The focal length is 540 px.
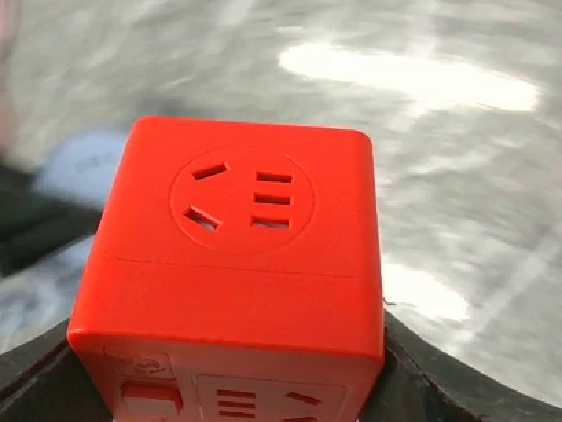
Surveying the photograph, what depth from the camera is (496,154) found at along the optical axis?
303 mm

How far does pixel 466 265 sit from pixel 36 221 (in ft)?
0.897

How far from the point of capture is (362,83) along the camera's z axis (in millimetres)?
343

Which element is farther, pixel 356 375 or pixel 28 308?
pixel 28 308

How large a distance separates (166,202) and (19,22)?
0.523 m

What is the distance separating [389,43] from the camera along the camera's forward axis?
33.1cm

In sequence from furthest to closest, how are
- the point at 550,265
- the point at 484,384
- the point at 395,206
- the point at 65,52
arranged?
the point at 65,52, the point at 395,206, the point at 550,265, the point at 484,384

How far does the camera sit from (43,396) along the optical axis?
0.089 m

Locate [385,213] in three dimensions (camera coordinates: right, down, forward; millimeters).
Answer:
(65, 2, 341)

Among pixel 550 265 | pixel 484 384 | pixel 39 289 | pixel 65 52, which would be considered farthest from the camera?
pixel 39 289

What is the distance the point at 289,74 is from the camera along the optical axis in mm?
372

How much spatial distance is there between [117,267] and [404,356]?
0.056 m

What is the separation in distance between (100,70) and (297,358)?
441 mm

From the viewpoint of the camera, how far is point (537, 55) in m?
0.288

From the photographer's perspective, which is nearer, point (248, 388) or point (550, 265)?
point (248, 388)

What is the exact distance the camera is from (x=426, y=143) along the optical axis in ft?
1.061

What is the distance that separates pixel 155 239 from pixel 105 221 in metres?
0.013

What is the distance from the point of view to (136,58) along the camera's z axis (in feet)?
1.482

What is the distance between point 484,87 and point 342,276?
0.237 metres

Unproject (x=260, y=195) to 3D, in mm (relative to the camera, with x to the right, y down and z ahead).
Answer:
(-5, -3, 117)

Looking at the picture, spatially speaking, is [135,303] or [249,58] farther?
[249,58]

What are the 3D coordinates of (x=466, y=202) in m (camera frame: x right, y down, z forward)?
(0.105, -0.004, 0.313)

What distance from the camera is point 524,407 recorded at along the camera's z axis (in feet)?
0.239
